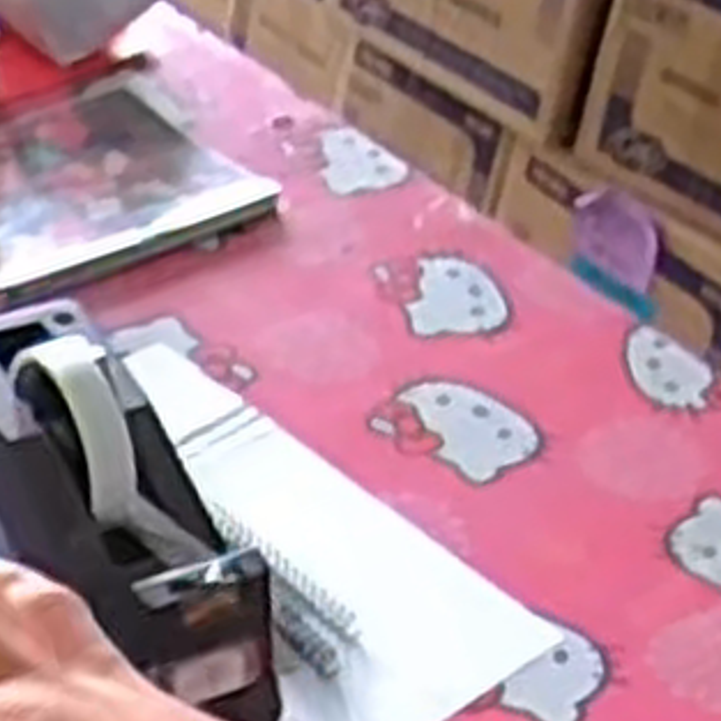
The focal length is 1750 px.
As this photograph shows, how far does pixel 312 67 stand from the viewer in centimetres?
254.3

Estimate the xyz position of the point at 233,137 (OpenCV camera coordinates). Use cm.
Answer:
(-8.2, -14.4, 113.5)

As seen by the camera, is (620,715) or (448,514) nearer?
(620,715)

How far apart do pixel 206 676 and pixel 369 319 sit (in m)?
0.346

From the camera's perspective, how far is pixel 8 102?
1114 mm

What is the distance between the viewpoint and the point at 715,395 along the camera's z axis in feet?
3.131

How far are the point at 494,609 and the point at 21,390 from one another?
0.235m

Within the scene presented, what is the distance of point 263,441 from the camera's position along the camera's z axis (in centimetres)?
87.1

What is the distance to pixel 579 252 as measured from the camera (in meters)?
2.114

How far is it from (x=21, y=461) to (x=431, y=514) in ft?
0.735

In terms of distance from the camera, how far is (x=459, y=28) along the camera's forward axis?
84.00 inches

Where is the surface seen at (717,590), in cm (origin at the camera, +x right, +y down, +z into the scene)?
(16.7, 10.8, 83.2)

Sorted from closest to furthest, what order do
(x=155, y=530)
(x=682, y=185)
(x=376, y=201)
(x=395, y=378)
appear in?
(x=155, y=530), (x=395, y=378), (x=376, y=201), (x=682, y=185)

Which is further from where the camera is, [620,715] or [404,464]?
[404,464]

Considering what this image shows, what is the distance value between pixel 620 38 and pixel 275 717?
55.13 inches

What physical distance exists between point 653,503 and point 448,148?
4.590ft

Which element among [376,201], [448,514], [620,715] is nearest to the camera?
[620,715]

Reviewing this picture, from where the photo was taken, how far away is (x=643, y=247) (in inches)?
79.51

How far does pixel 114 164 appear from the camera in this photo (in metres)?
1.057

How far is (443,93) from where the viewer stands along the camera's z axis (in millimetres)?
2199

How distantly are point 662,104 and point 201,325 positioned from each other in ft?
3.681

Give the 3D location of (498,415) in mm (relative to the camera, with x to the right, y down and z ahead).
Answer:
(71, 29, 915)
